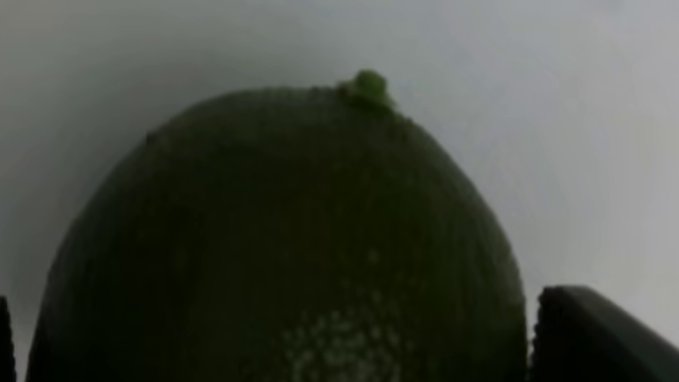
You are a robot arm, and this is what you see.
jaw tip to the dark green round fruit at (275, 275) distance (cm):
3.4
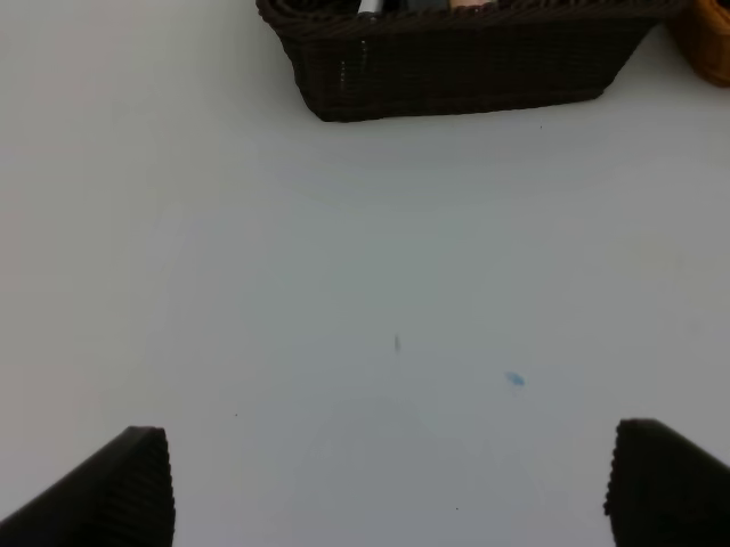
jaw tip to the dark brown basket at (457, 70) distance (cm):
41.7
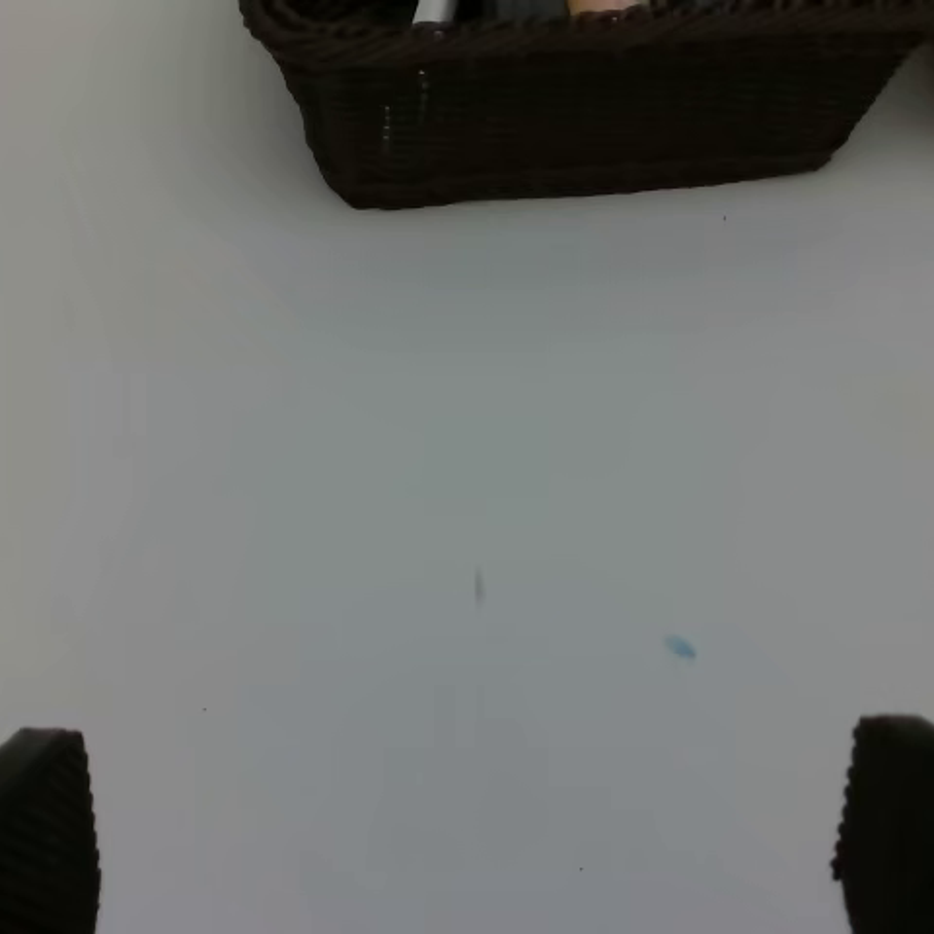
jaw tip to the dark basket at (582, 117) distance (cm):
41.6
